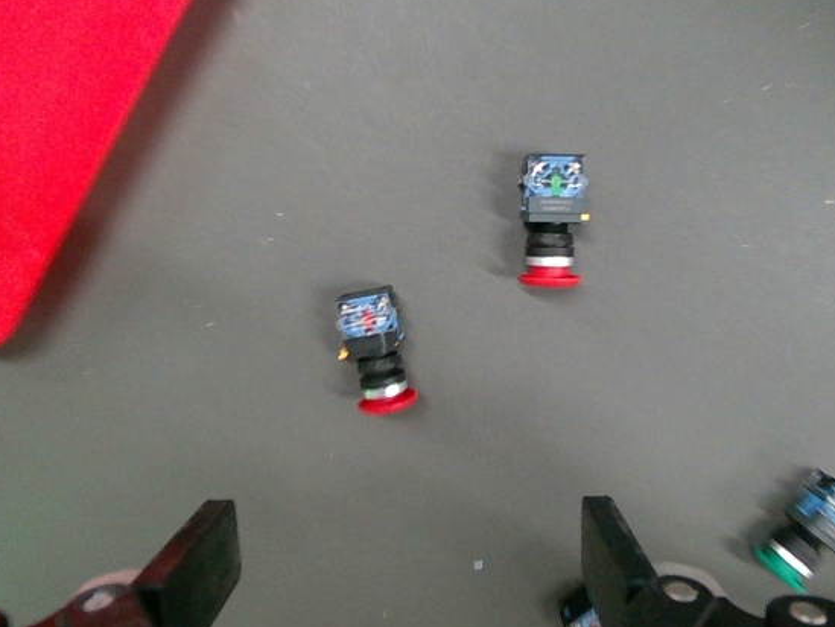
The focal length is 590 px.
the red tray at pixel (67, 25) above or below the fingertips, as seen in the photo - above
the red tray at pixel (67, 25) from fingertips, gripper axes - left 21.2 cm, up 21.4 cm, forward 19.6 cm
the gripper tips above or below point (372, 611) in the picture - above
